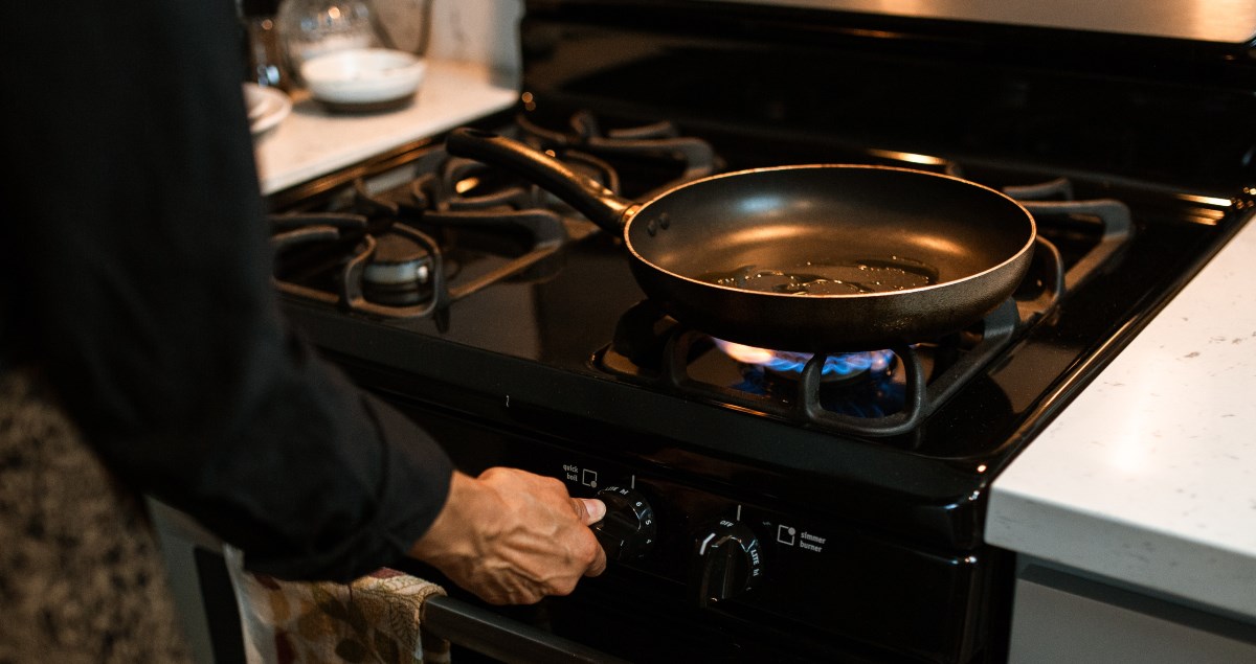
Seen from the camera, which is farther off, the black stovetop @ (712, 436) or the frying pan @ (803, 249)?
the frying pan

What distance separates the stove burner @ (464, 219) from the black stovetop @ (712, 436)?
0.41 m

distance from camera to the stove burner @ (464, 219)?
1.60 m

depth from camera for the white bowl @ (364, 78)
1.92 m

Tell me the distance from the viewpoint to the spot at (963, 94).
1.67 m

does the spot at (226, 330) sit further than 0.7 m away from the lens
yes

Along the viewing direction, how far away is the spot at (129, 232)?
1.02 m

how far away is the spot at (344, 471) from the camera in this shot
1.10 m

